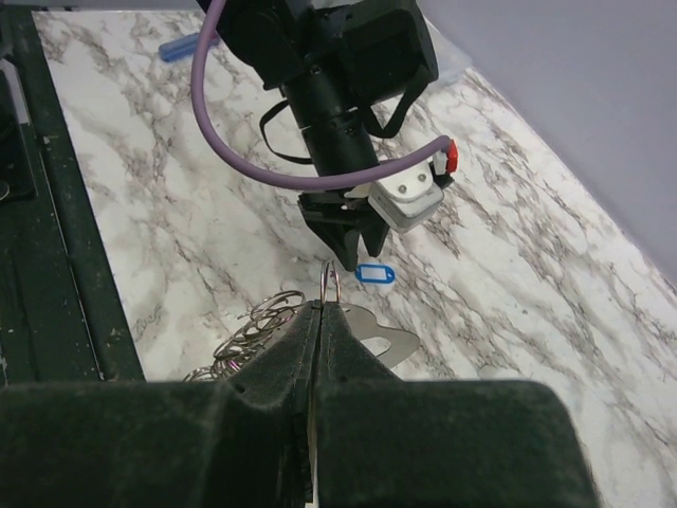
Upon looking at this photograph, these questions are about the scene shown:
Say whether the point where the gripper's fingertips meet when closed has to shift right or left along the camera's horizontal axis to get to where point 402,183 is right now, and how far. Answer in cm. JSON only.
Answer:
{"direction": "right", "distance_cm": 4.9}

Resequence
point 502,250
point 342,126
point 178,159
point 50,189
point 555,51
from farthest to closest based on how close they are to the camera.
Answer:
point 555,51, point 502,250, point 178,159, point 50,189, point 342,126

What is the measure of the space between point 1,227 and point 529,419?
19.51 inches

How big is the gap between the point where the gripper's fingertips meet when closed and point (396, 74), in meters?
0.232

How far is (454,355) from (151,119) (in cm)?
46.0

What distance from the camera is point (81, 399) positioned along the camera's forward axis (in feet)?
0.106

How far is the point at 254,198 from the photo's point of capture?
0.491 metres

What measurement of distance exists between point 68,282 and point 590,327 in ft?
1.956

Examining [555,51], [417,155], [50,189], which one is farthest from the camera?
[555,51]

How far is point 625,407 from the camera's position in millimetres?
474

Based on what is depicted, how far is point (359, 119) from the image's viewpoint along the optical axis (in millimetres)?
353

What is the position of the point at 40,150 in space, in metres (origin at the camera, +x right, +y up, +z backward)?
(-0.333, 0.117, -0.453)

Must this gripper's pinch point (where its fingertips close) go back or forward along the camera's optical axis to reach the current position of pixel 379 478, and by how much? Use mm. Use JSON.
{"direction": "back", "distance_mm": 119}

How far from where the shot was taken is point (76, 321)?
36.8 centimetres

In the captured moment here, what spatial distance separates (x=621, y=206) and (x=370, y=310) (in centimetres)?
49.5

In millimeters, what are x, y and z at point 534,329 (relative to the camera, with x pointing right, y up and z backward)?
(234, -88, -499)

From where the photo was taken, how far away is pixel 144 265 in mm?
410

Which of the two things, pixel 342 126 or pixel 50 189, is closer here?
pixel 342 126

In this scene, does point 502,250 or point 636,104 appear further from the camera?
point 636,104

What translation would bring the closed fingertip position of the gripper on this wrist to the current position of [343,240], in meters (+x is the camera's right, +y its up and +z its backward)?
(0.007, 0.035, -0.259)

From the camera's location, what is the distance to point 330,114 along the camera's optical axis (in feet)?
1.111

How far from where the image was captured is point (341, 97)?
0.337 metres

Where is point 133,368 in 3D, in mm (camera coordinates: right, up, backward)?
(-182, -98, -360)

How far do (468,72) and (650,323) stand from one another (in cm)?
53.5

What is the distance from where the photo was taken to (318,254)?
473mm

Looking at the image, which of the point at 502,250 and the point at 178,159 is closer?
the point at 178,159

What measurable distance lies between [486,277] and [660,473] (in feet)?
0.897
